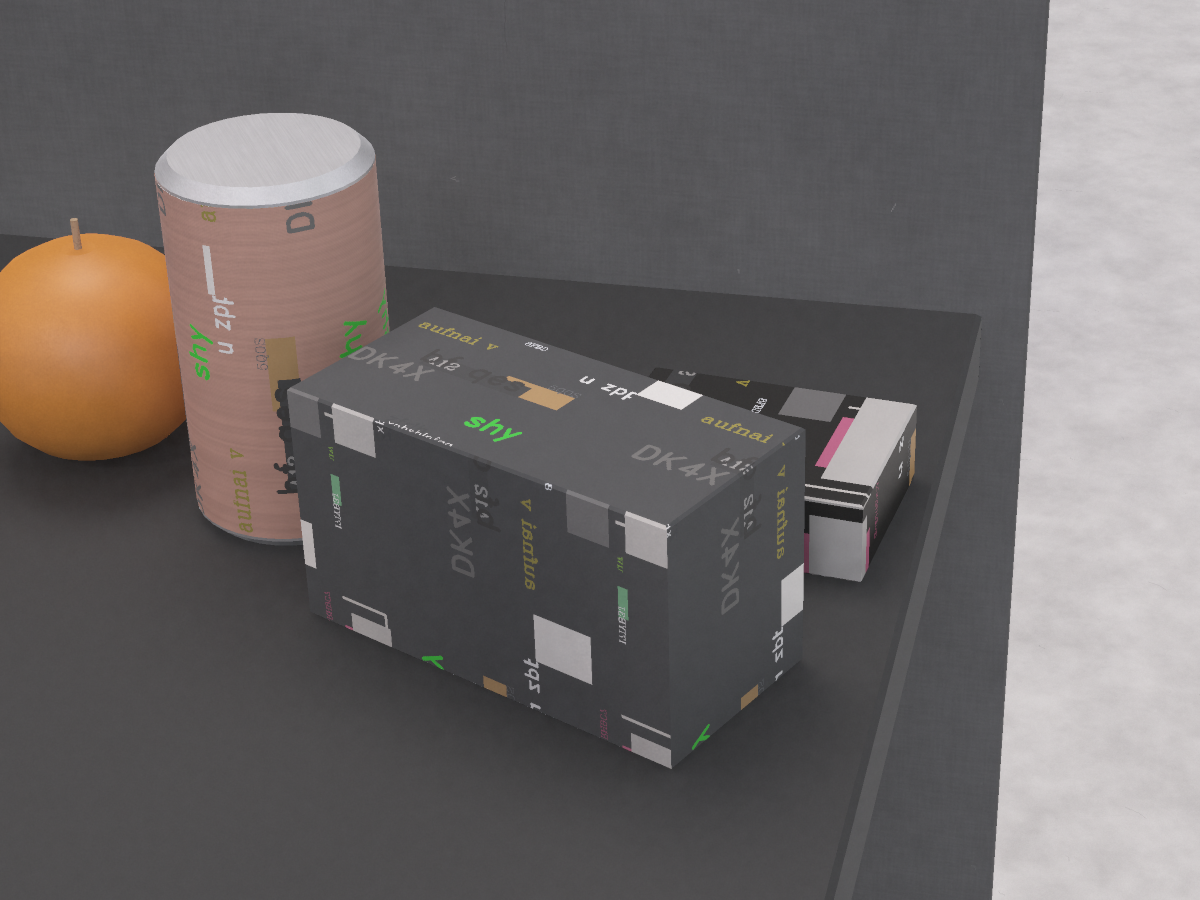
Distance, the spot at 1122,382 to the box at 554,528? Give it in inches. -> 75.7in
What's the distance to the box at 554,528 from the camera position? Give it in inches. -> 25.3in
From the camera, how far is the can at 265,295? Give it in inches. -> 28.0in
